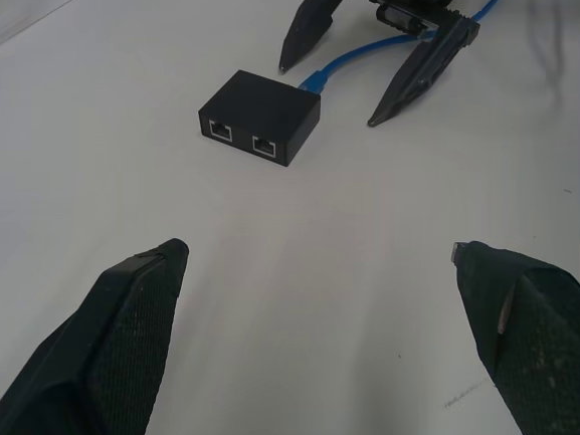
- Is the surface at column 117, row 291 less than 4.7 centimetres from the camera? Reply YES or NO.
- NO
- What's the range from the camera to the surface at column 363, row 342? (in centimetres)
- about 16.0 centimetres
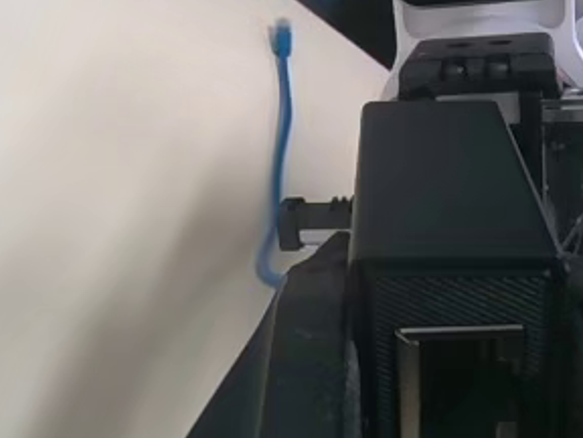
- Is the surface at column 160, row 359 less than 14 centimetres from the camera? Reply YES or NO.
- NO
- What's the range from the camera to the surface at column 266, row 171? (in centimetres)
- about 41.1 centimetres
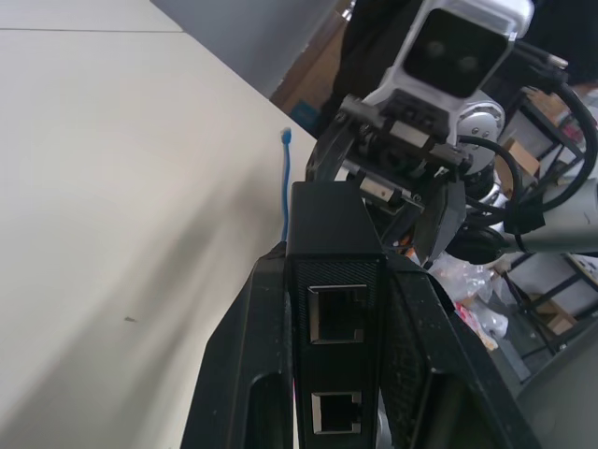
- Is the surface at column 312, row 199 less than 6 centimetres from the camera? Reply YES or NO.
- NO
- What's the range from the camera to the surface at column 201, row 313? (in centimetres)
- about 23.4 centimetres
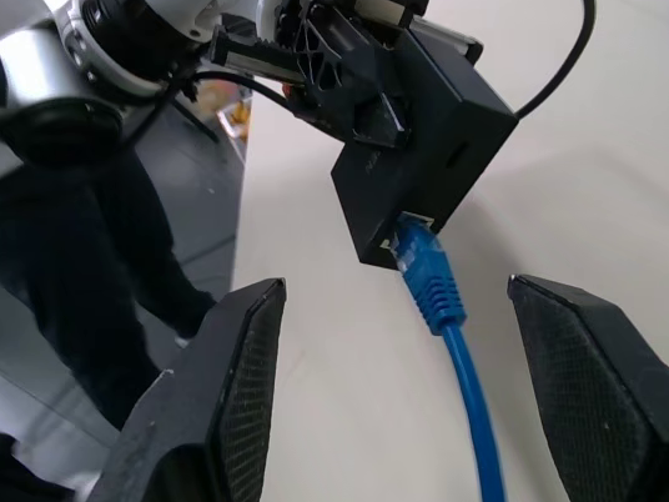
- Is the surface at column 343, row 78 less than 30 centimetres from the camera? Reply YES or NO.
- YES
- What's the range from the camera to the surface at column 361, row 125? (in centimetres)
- about 13.5 centimetres
